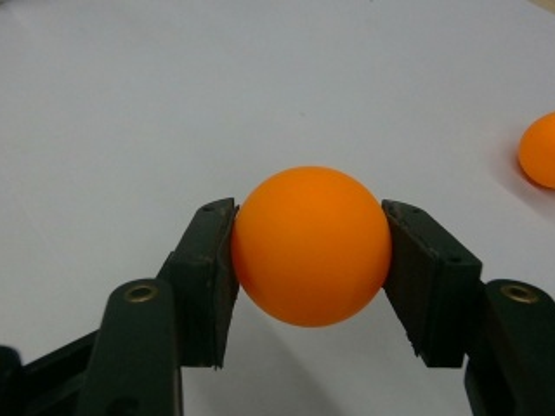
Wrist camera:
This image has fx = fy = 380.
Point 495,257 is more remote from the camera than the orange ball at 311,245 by 0.104 m.
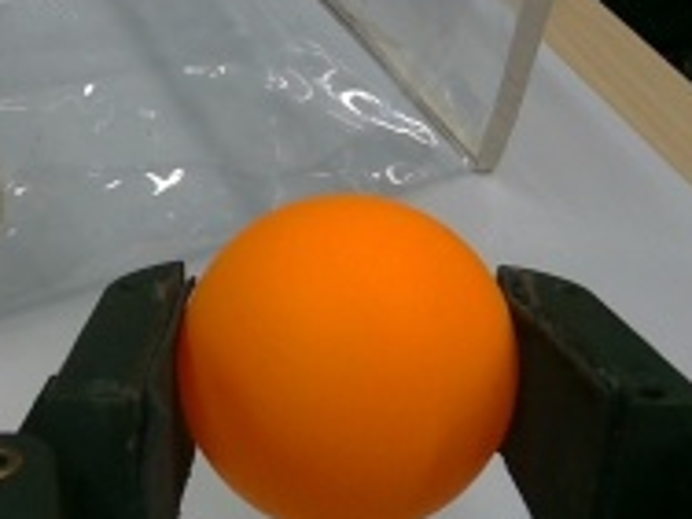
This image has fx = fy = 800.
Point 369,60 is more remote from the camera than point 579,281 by 0.059 m.
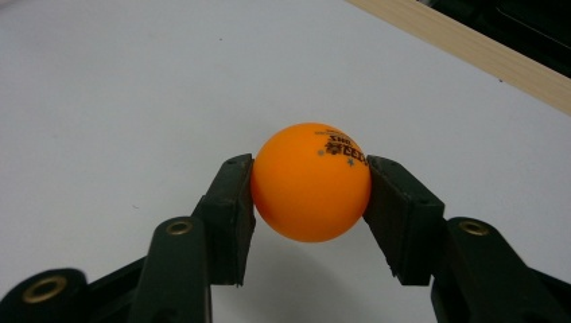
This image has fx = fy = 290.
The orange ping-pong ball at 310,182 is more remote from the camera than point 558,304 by 0.032 m.
